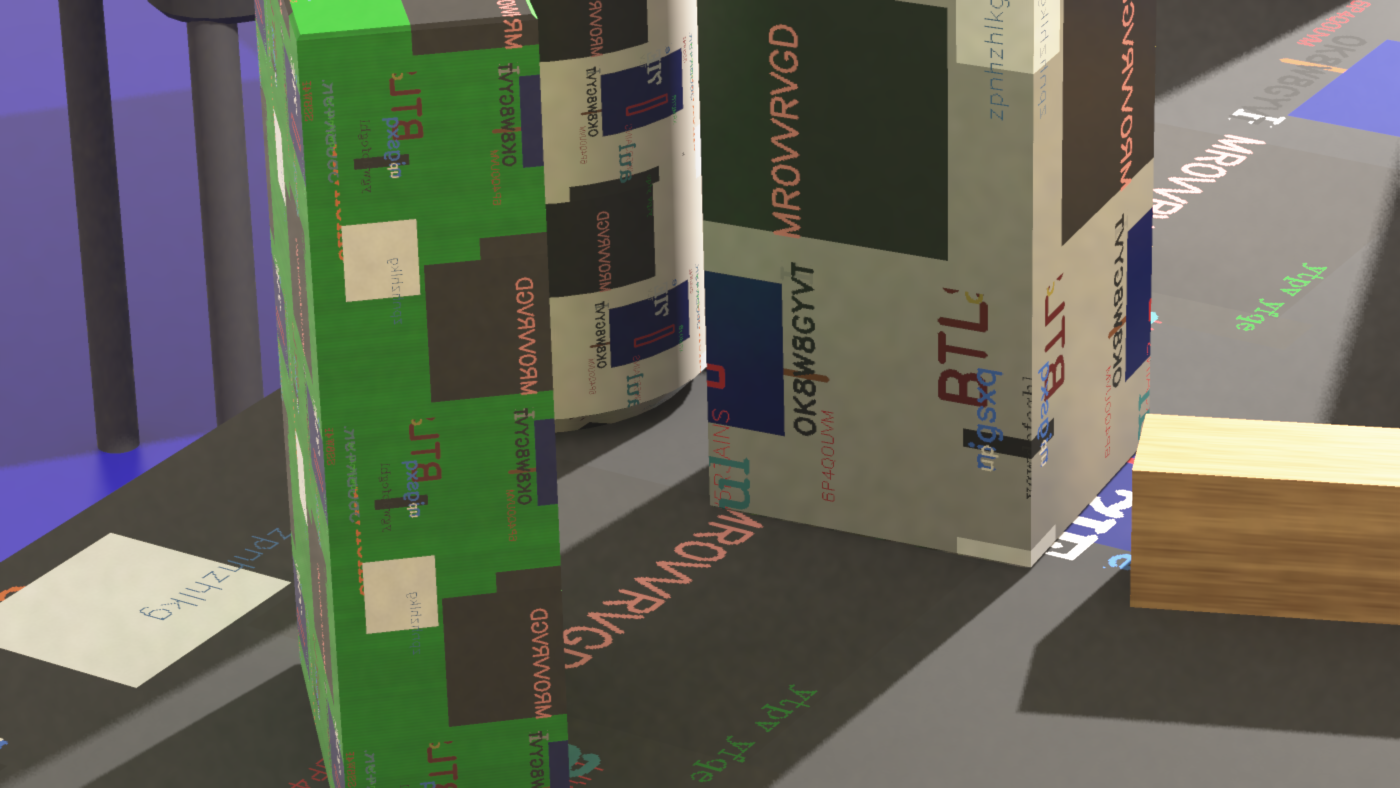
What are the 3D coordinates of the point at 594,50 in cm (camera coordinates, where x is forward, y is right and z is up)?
(98.9, -2.2, 7.3)

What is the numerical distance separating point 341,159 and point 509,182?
3.0 centimetres

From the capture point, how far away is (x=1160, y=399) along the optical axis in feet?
3.404

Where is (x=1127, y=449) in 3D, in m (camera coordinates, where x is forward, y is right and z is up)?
(1.006, 0.092, -0.012)

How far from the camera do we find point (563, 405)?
102.0 cm

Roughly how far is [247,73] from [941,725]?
9.336 feet

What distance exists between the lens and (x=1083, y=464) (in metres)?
0.982

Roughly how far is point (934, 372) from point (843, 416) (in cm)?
2.5

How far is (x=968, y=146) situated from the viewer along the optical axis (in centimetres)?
93.0

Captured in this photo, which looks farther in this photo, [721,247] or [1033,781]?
[721,247]

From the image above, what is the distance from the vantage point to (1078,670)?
3.032 ft

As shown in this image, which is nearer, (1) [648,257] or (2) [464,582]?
(2) [464,582]

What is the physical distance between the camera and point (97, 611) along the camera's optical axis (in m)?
0.958

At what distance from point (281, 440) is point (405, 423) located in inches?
8.33

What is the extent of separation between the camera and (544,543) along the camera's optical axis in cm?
83.7

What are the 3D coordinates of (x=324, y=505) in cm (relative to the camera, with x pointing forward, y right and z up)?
(83.1, -6.7, -2.0)

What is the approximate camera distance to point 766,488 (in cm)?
98.5

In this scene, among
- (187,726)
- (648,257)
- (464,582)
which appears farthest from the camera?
(648,257)

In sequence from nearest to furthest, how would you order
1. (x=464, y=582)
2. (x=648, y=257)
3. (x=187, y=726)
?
(x=464, y=582)
(x=187, y=726)
(x=648, y=257)

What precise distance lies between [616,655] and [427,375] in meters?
0.132

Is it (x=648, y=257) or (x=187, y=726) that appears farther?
(x=648, y=257)

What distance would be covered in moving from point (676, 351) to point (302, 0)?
0.796ft

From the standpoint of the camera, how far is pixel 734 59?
37.27 inches
